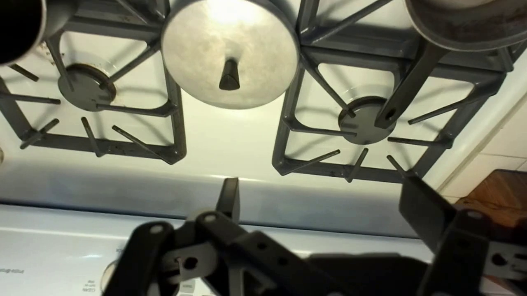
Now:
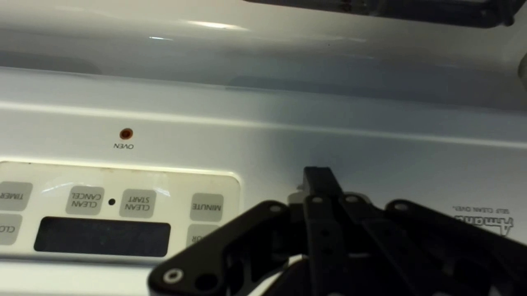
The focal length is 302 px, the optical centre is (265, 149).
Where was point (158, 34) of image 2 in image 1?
hidden
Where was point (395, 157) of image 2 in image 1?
hidden
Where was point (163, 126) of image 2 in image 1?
hidden
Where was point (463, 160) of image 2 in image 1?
hidden
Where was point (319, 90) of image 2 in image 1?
[318, 210]
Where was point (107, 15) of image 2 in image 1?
[205, 173]
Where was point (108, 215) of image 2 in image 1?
out of view
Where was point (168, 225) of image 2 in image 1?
out of view
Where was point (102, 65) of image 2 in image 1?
[196, 195]
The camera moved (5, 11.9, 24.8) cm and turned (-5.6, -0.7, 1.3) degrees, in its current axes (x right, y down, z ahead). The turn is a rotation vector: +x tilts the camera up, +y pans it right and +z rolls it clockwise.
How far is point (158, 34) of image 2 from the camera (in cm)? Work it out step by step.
Same point in image 1: hidden, so can't triangulate
Estimated depth ≈ 29.4 cm
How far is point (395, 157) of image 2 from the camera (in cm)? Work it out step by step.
Same point in image 1: hidden, so can't triangulate
Estimated depth ≈ 19.7 cm
